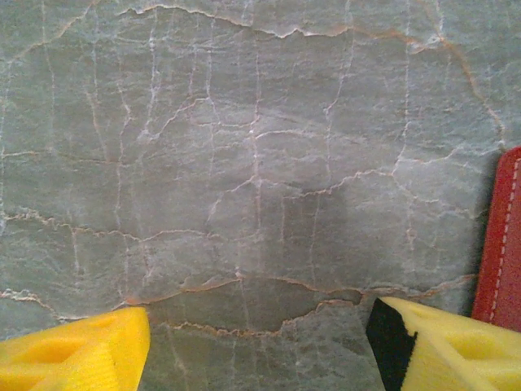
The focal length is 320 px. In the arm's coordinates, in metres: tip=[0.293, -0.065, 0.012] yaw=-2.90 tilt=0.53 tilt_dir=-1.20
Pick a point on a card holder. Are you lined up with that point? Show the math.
Card holder: pixel (503, 236)
Going straight down, the gripper lands at: (261, 310)
Gap right in the picture ≈ 0.066 m
Gap up in the picture ≈ 0.023 m
Picture right, in the arm's axes = (cos(yaw), sin(yaw)) = (cos(-2.90), sin(-2.90)) = (-0.971, -0.239)
Picture up, in the arm's axes = (-sin(yaw), cos(yaw)) = (0.239, -0.971)
Move = gap right · picture right + gap up · picture up = 0.066 · (-0.971, -0.239) + 0.023 · (0.239, -0.971) = (-0.059, -0.038) m
Goal = tip + move = (0.293, -0.065) + (-0.059, -0.038) = (0.234, -0.103) m
Distance to move = √((-0.059)² + (-0.038)²) = 0.070 m
Lined up (within 0.02 m)? 0.070 ≥ 0.02, so no
